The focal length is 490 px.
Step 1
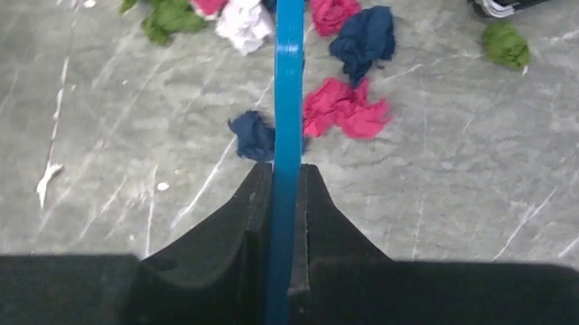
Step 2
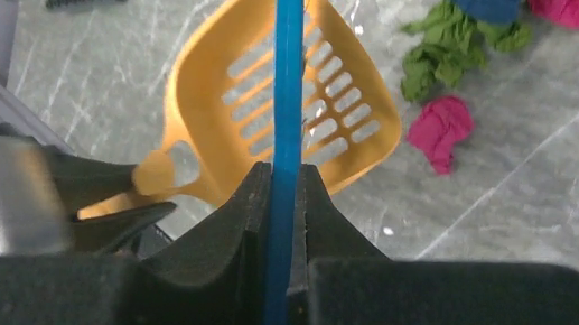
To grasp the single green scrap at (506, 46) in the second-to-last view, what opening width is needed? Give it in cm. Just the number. 4.0
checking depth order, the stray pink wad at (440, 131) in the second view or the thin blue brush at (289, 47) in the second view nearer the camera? thin blue brush
